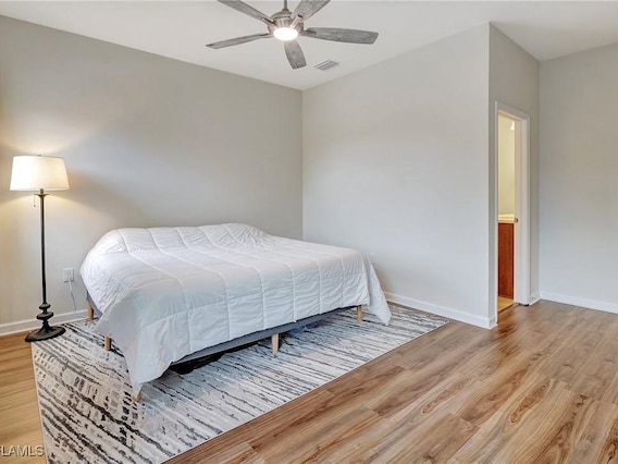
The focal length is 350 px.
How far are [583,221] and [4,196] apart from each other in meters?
5.52

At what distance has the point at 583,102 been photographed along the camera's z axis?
3623mm

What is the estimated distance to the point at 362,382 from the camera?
88.8 inches

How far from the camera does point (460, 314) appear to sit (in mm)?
3350

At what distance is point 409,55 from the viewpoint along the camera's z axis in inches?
144

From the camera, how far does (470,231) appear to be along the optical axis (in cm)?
324

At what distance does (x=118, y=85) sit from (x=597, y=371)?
15.4ft

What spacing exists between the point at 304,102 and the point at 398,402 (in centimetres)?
420

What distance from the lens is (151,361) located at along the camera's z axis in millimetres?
1961

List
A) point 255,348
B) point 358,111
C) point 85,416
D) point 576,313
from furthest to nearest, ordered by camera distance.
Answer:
point 358,111
point 576,313
point 255,348
point 85,416

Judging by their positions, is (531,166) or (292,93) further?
(292,93)

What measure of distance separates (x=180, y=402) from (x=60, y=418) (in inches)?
23.3

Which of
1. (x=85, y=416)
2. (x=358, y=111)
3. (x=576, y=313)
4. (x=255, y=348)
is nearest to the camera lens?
(x=85, y=416)

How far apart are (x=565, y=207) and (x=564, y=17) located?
187cm

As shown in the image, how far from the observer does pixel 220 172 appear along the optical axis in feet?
14.3

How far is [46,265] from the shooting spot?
129 inches

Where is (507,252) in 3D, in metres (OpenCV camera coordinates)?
(2.28, 0.23, 4.03)

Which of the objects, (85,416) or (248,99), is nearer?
(85,416)

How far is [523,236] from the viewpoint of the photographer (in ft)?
12.2

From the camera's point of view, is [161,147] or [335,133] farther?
[335,133]

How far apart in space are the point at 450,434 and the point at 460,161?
2.37 metres

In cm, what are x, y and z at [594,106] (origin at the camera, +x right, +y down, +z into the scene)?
(292, -128, 356)

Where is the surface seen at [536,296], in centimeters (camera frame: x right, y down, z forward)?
(258, 73, 396)
